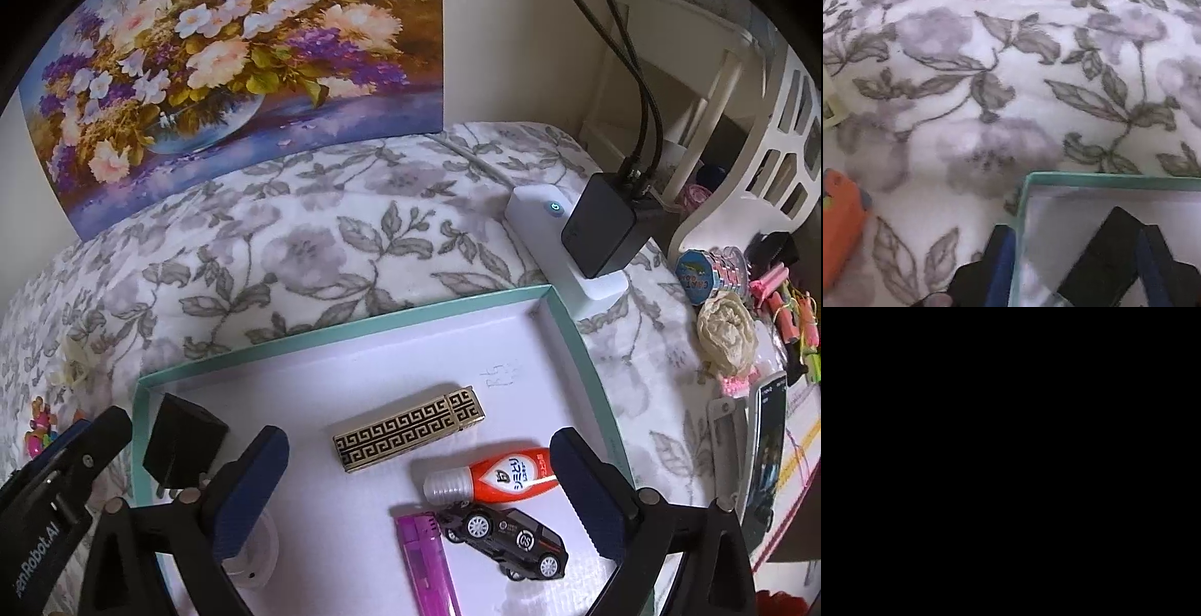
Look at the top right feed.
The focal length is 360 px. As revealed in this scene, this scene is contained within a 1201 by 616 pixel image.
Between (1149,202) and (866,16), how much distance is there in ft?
0.885

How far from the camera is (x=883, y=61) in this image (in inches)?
9.96

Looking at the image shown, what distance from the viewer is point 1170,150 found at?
22.1 centimetres

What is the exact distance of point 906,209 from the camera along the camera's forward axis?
0.676ft

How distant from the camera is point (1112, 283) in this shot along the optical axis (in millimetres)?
149

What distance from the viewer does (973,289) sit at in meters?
0.087

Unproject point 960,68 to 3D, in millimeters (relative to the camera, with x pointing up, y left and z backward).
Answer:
(60, 38, -250)

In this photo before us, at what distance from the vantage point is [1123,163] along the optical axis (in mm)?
218

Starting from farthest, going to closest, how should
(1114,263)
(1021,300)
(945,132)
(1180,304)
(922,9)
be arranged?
1. (922,9)
2. (945,132)
3. (1021,300)
4. (1114,263)
5. (1180,304)

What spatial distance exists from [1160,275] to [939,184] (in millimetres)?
154

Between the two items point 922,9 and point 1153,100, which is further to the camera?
point 922,9

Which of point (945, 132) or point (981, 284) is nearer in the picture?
point (981, 284)

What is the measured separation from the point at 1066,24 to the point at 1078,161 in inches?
4.47

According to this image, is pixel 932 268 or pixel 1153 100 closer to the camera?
pixel 932 268

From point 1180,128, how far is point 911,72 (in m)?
0.198

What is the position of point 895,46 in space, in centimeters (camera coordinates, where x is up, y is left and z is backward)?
(8.0, 9.1, -25.5)

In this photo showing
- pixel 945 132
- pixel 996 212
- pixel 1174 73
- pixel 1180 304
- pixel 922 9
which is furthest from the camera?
pixel 922 9

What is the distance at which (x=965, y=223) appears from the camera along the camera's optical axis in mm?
203

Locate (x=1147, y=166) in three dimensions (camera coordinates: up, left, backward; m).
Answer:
(-0.009, -0.086, -0.216)

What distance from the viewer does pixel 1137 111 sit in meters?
0.237

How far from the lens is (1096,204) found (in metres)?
0.204

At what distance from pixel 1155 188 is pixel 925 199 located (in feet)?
0.444

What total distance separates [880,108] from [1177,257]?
0.709ft
